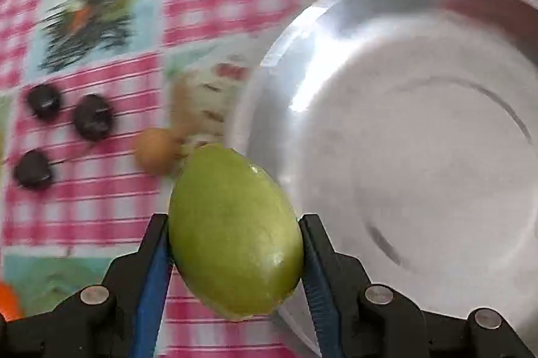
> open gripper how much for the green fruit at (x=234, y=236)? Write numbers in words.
five centimetres
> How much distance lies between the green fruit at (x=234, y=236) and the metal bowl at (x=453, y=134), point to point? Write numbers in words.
fifteen centimetres
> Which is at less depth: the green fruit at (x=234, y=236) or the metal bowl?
the green fruit
